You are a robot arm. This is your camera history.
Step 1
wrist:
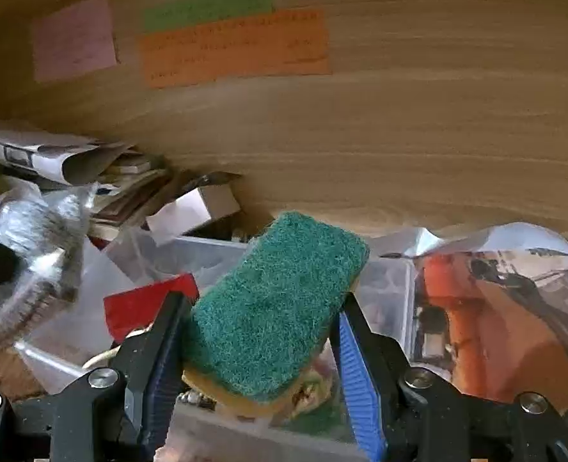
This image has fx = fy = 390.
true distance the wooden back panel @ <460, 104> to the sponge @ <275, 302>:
0.295 m
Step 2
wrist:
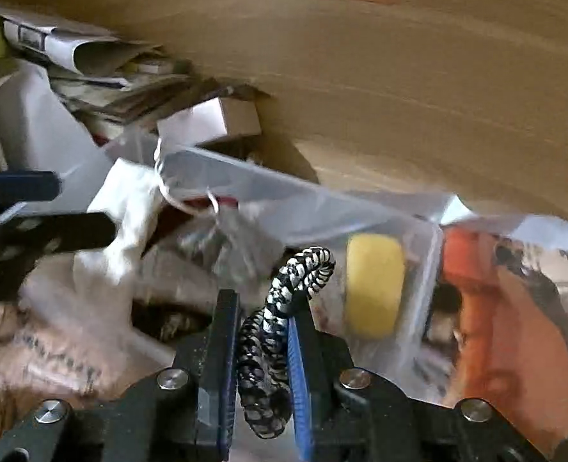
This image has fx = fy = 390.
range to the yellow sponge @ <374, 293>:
0.237 m
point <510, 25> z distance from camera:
0.240 m
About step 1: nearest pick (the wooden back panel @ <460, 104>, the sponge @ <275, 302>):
the sponge
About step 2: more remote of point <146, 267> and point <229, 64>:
point <229, 64>
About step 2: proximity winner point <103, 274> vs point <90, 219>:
point <90, 219>
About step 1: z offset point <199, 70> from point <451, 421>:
0.304 m
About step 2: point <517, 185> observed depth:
0.310 m
